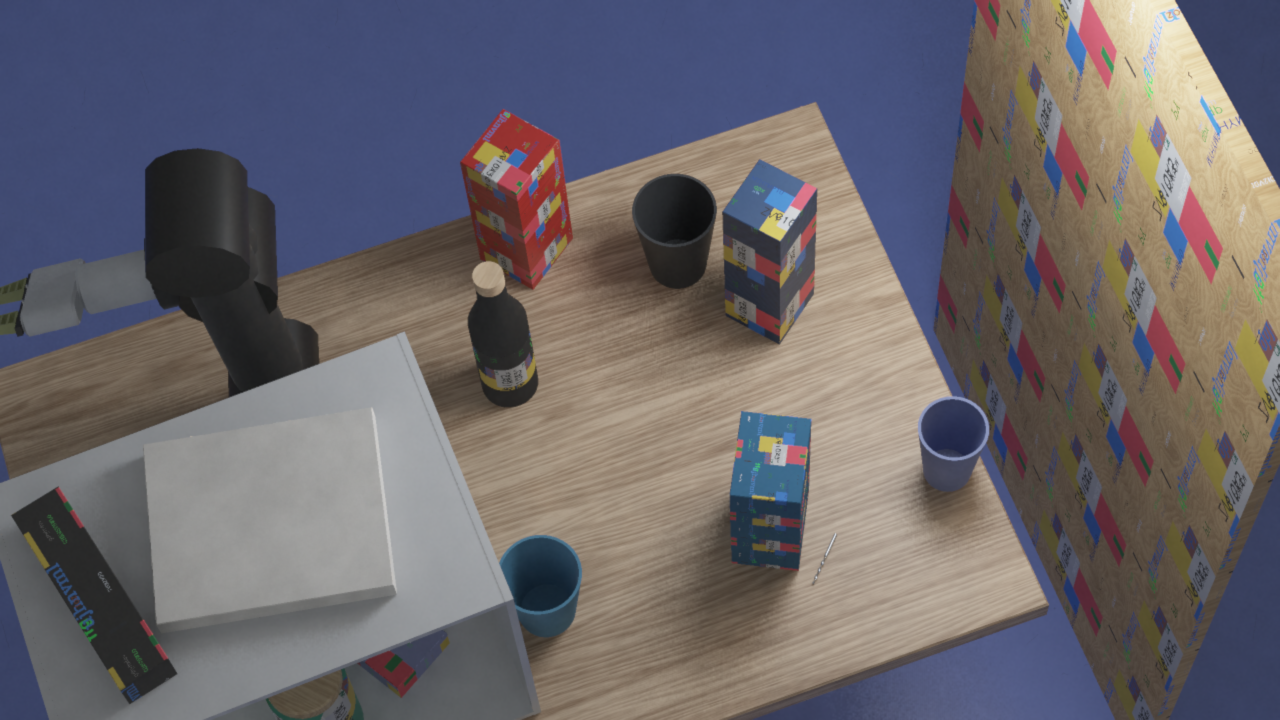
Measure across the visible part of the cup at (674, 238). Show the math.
Physical span ≈ 12.3 cm
Edges: (674, 174), (674, 288)
Span in the image = 288 - 174 = 114 px
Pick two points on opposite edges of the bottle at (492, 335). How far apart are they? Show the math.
Physical span ≈ 5.8 cm
Edges: (471, 339), (528, 329)
Span in the image = sqrt((528 - 471)^2 + (339 - 329)^2) = 58 px
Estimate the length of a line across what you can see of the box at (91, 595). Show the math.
Physical span ≈ 4.6 cm
Edges: (70, 609), (117, 580)
Span in the image = sqrt((117 - 70)^2 + (609 - 580)^2) = 55 px
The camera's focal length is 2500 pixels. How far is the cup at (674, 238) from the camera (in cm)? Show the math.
Depth = focal length * physical span / span in the image = 2500 * 12.3 / 114 = 269.7 cm
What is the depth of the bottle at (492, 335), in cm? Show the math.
Depth = focal length * physical span / span in the image = 2500 * 5.8 / 58 = 250.0 cm
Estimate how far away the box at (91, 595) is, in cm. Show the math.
Depth = focal length * physical span / span in the image = 2500 * 4.6 / 55 = 209.1 cm
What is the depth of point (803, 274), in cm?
256.9
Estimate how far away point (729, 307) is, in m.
2.618
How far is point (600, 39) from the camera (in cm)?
363.7
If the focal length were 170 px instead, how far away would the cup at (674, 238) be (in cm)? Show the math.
Depth = focal length * physical span / span in the image = 170 * 12.3 / 114 = 18.3 cm
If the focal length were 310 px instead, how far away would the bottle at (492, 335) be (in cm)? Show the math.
Depth = focal length * physical span / span in the image = 310 * 5.8 / 58 = 31.0 cm
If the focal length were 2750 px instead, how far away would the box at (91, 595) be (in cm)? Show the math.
Depth = focal length * physical span / span in the image = 2750 * 4.6 / 55 = 230.0 cm
